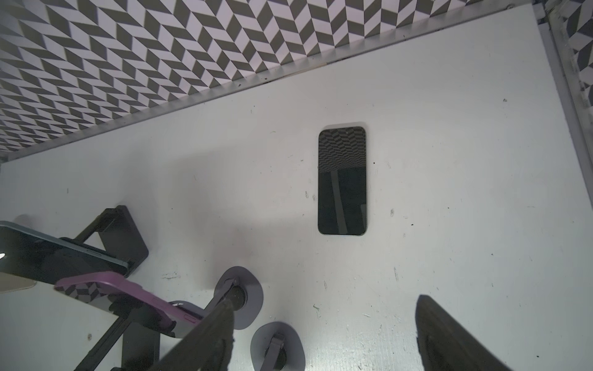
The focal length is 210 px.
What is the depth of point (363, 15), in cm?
29.5
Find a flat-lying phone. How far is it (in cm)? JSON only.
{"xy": [341, 179], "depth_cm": 29.6}
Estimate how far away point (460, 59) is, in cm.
28.9
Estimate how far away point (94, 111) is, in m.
0.415
